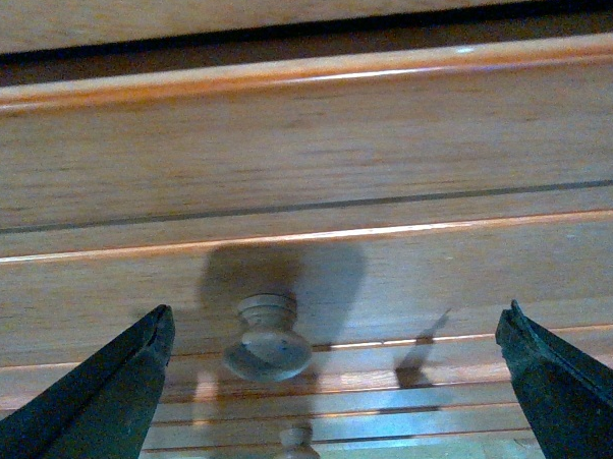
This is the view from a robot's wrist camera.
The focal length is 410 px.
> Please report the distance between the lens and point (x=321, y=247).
91mm or so.
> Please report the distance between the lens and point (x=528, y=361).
89mm or so.
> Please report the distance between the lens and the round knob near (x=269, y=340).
99mm or so.
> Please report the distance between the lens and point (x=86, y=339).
120mm or so.
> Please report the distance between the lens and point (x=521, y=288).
113mm or so.
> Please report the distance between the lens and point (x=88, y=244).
86mm or so.
